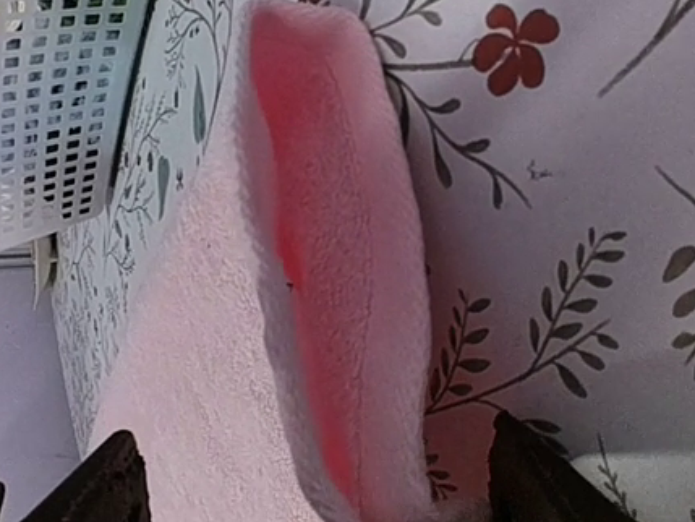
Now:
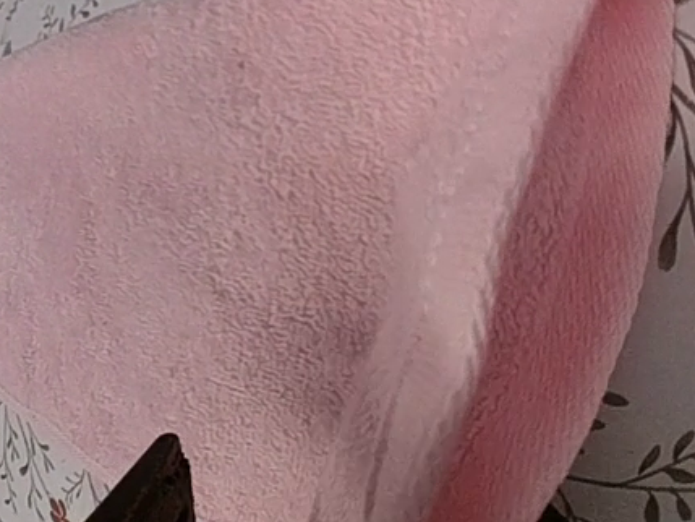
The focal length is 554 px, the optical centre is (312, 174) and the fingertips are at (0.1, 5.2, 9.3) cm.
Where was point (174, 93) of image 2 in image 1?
[192, 287]
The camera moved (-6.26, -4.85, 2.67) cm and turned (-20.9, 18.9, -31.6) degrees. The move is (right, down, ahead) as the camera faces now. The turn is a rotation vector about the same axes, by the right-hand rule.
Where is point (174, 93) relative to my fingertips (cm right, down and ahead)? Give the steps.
In image 1: (192, 287)
Lens distortion: small
Without the rotation = (192, 287) rotated by (20.9, -18.9, 31.6) degrees = (-10, -57)
Disparity in x = -10 - 174 = -184 px
Pixels from centre = -10 - 312 = -322 px
Depth = (focal length × move right - pixels from centre × move ahead) / disparity = (554 × (-6.26) - (-322) × 2.67) / (-184) = (-3468.04 - (-859.74)) / (-184) = -2608.3 / (-184) = 14.2 cm
Right of the camera ≈ -3.7 cm
Down from the camera ≈ -2.1 cm
Offset = (right, down, depth) - fingertips = (-3.7, -2.1, 14.2) - (0.1, 5.2, 9.3) = (-3.8, -7.3, 4.9) cm
Would the fingertips close on that exact spot? no
